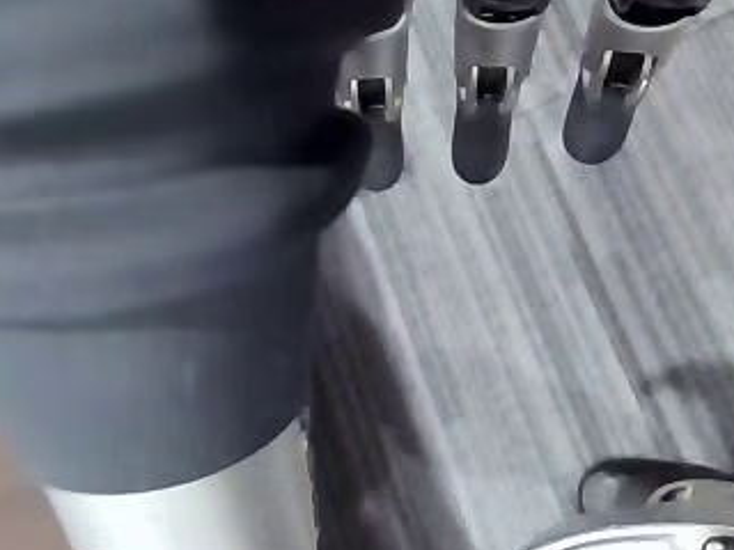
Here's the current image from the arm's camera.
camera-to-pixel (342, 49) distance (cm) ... 6.2
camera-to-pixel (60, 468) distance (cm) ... 7.9
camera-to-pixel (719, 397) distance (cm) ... 56.7
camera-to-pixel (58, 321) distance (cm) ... 6.5
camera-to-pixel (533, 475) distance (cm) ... 60.8
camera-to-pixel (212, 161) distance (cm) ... 5.7
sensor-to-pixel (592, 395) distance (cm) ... 60.1
